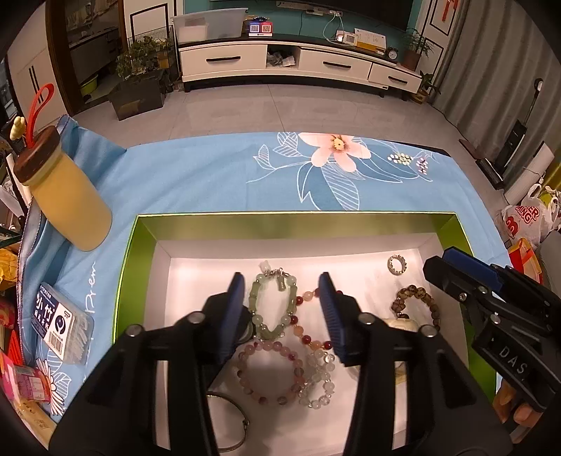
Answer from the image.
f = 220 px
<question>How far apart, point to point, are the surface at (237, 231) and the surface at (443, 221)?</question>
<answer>18.7 centimeters</answer>
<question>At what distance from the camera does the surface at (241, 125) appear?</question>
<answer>106.7 centimeters</answer>
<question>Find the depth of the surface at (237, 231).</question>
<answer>15.0 centimeters</answer>
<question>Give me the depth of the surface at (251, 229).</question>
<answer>15.0 centimeters</answer>
